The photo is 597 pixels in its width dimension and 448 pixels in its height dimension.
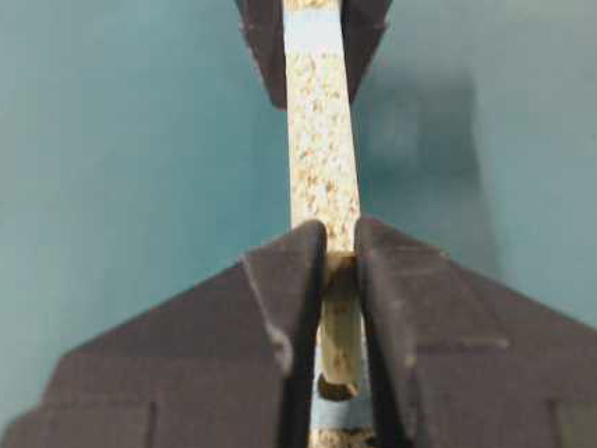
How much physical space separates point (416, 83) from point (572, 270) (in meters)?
0.092

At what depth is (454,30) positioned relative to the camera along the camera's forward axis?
0.321m

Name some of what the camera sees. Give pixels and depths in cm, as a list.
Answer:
- rod (341, 334): 15.8 cm

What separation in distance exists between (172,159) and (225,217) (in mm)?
34

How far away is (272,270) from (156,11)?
0.253 metres

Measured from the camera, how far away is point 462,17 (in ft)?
1.071

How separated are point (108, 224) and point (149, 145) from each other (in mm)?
35

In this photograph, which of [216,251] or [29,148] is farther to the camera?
[29,148]

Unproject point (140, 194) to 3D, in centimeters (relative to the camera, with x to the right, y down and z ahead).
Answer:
(-4.9, -0.9, 28.3)

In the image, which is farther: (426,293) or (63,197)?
(63,197)

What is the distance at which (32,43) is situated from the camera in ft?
1.117

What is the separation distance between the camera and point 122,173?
0.954 ft

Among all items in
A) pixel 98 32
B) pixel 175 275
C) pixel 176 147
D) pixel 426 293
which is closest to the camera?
pixel 426 293

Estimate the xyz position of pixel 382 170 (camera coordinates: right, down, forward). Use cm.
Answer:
(2.6, -1.6, 27.4)

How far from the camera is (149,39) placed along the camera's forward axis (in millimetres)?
336

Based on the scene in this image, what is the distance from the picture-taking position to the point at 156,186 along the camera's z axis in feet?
0.934

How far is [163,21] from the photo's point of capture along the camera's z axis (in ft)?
1.125

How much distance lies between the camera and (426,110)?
292 millimetres
